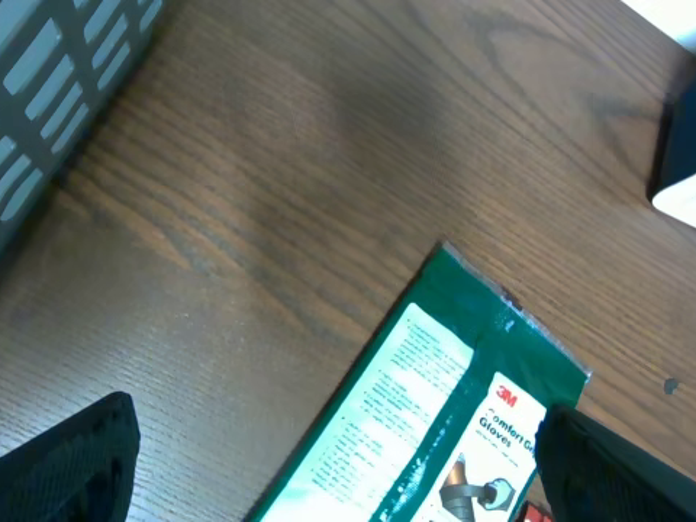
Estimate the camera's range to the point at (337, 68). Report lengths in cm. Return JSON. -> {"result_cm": 30.6}
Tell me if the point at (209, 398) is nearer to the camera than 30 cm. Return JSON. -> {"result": true}
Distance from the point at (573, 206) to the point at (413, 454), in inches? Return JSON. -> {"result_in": 8.2}
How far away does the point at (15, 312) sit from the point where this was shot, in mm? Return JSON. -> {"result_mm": 238}
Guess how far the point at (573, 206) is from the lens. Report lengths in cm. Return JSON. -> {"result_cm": 34.2}
